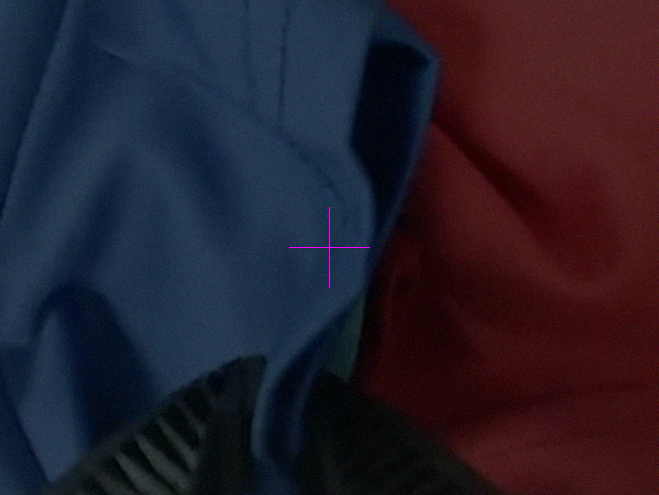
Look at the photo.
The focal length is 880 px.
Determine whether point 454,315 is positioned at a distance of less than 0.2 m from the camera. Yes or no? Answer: yes
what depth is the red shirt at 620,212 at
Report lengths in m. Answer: ~0.106 m
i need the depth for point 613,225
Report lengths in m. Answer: ~0.106 m
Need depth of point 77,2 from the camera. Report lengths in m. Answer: ~0.118 m
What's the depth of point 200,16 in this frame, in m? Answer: ~0.112 m
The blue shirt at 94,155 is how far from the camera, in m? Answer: ~0.120 m
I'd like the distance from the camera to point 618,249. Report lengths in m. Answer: ~0.105 m
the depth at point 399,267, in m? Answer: ~0.119 m
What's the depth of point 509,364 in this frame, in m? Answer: ~0.123 m
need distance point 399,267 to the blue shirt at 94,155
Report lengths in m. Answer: ~0.044 m
